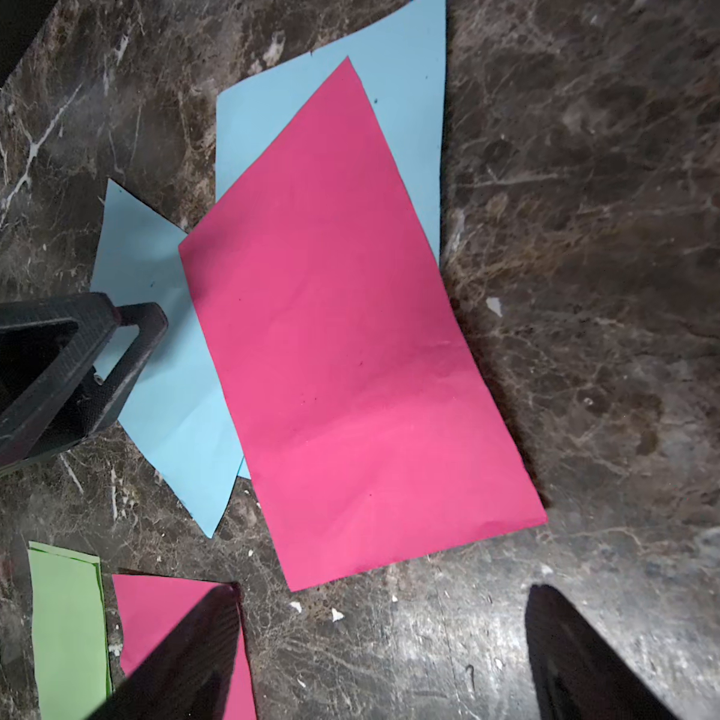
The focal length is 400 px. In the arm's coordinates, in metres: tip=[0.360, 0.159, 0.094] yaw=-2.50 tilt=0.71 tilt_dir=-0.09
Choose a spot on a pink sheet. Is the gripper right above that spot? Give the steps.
Pink sheet: at (386, 466)
Spot straight below the gripper: (485, 504)
Gap right in the image ≈ -0.047 m
Gap up in the image ≈ 0.008 m
Image right, in the arm's axes = (cos(yaw), sin(yaw)) = (cos(-2.50), sin(-2.50)) = (-0.801, -0.598)
Image up, in the arm's axes = (-sin(yaw), cos(yaw)) = (0.598, -0.801)
Move = gap right × image right + gap up × image up = -0.047 × (-0.801, -0.598) + 0.008 × (0.598, -0.801) = (0.042, 0.022) m
Target = tip + move = (0.360, 0.159) + (0.042, 0.022) = (0.402, 0.181) m
Distance to move = √(0.042² + 0.022²) = 0.047 m
Lined up (within 0.02 m)? 0.047 ≥ 0.02, so no
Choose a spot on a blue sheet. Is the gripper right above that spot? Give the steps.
Blue sheet: at (394, 51)
Spot straight below the gripper: (485, 504)
Gap right in the image ≈ -0.042 m
Gap up in the image ≈ 0.180 m
Image right, in the arm's axes = (cos(yaw), sin(yaw)) = (cos(-2.50), sin(-2.50)) = (-0.801, -0.598)
Image up, in the arm's axes = (-sin(yaw), cos(yaw)) = (0.598, -0.801)
Move = gap right × image right + gap up × image up = -0.042 × (-0.801, -0.598) + 0.180 × (0.598, -0.801) = (0.141, -0.119) m
Target = tip + move = (0.360, 0.159) + (0.141, -0.119) = (0.501, 0.040) m
Distance to move = √(0.141² + (-0.119)²) = 0.185 m
Lined up (within 0.02 m)? 0.185 ≥ 0.02, so no
